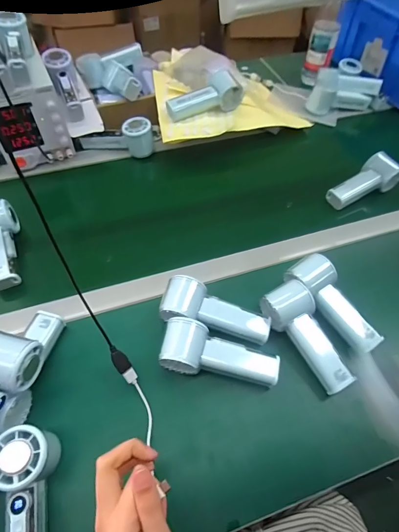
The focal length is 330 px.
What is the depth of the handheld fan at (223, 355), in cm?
42.2
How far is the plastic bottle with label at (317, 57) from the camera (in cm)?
83.4
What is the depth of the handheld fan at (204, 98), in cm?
65.6
